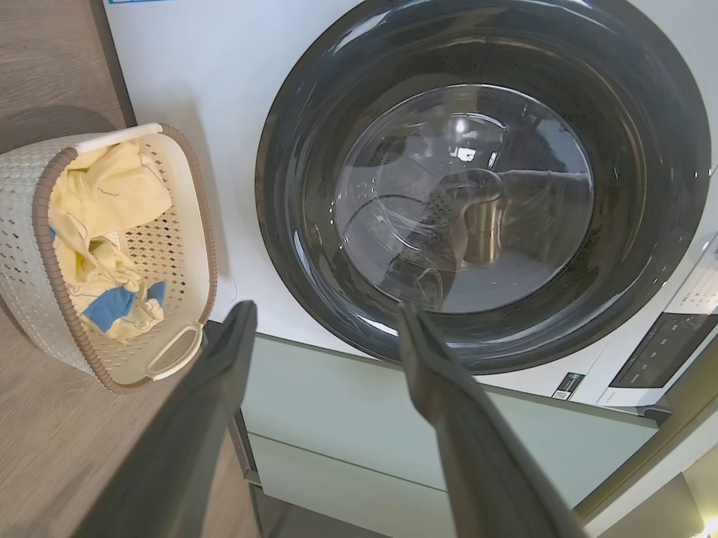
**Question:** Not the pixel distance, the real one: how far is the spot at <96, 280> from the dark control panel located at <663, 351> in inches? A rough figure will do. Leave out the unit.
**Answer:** 28

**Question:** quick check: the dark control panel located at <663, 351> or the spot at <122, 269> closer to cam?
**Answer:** spot at <122, 269>

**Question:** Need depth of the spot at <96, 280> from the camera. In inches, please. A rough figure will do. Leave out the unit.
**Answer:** 16

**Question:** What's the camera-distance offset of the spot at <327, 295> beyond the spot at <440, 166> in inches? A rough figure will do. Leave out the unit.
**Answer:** 3

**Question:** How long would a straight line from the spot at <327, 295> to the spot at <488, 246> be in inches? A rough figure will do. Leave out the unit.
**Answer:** 9

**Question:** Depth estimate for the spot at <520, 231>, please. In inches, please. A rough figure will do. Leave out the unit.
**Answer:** 19

